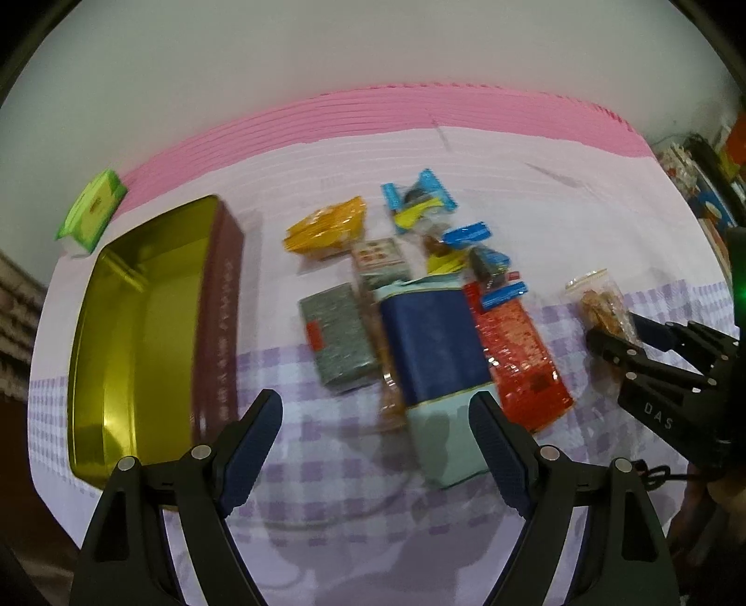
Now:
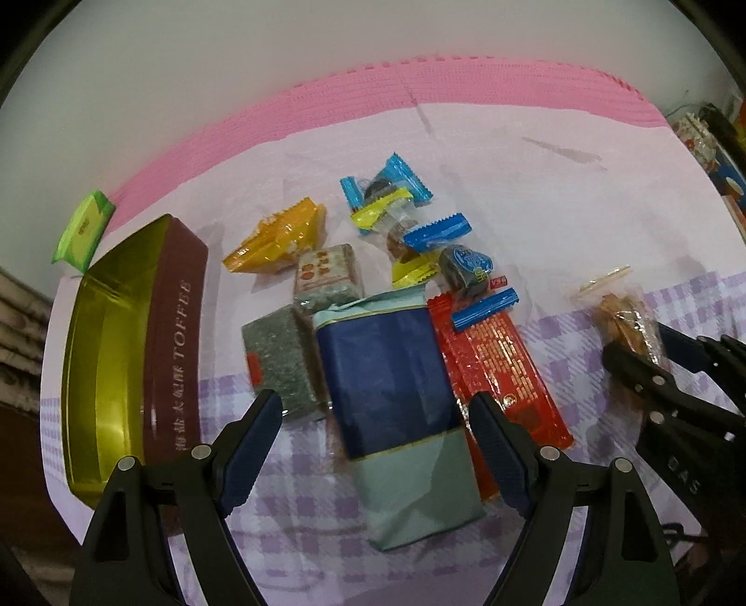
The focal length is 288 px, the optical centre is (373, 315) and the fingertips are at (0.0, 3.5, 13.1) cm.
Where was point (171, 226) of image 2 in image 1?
[219, 206]
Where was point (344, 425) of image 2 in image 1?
[406, 377]
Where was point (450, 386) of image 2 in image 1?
[483, 350]
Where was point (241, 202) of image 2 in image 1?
[278, 194]
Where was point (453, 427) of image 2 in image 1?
[488, 381]
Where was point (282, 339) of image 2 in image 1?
[342, 311]
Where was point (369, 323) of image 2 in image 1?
[424, 297]
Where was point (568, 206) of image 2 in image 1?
[564, 222]
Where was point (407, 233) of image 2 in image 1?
[445, 233]
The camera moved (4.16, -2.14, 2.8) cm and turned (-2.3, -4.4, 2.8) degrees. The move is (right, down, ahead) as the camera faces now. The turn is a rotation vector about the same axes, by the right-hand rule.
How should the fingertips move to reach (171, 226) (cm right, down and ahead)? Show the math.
Same point in image 1: (219, 206)
Lens distortion: too large to triangulate
Estimated depth ~ 16.9 cm
Right of the camera ~ -15.2 cm
Down from the camera ~ -6.7 cm
From the fingertips = (right, down, depth) - fingertips = (-15.2, -6.7, 16.9) - (0.0, 3.5, 13.1) = (-15.2, -10.2, 3.8) cm
Between the fingers? no
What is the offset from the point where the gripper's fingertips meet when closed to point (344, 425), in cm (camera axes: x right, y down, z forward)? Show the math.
Same point in image 1: (406, 377)
Lens distortion: small
Without the rotation = (406, 377) rotated by (2.3, 4.4, -2.8) degrees = (431, 363)
Shift in x = 431 - 344 = 87 px
Pixels from centre = 431 - 373 = 58 px
Depth = (focal length * move right - pixels from centre * move ahead) / shift = (288 * 4.16 - 58 * 2.8) / 87 = (1198.08 - 162.4) / 87 = 1035.68 / 87 = 11.9 cm
Right of the camera ~ -1.3 cm
Down from the camera ~ 4.9 cm
From the fingertips = (right, down, depth) - fingertips = (-1.3, 4.9, 11.9) - (0.0, 3.5, 13.1) = (-1.3, 1.4, -1.2) cm
Between the fingers? maybe
